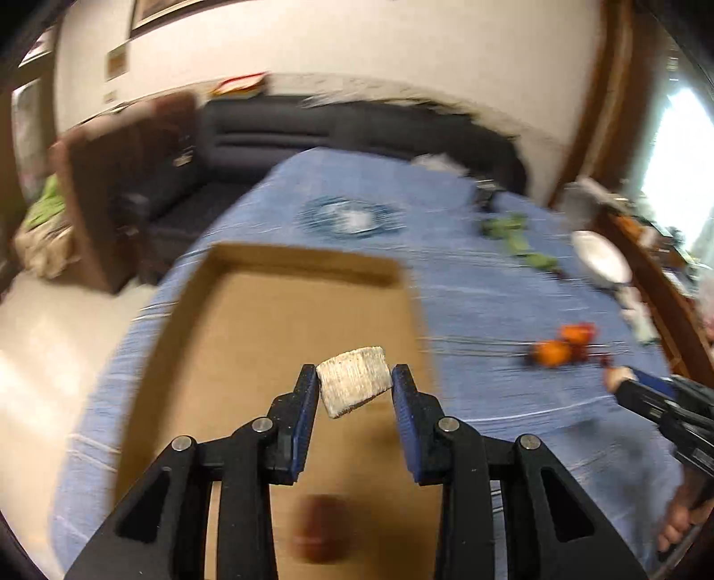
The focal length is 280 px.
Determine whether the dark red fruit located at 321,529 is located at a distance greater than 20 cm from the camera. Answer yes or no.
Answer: No
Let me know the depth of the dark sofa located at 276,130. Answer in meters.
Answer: That's 1.127 m.
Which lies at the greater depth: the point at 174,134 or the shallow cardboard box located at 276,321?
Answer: The point at 174,134, I'd say.
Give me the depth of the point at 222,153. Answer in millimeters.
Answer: 1158 mm.
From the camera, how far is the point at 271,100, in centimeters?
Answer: 108.3 cm or so.
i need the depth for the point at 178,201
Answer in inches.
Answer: Approximately 41.0 in.
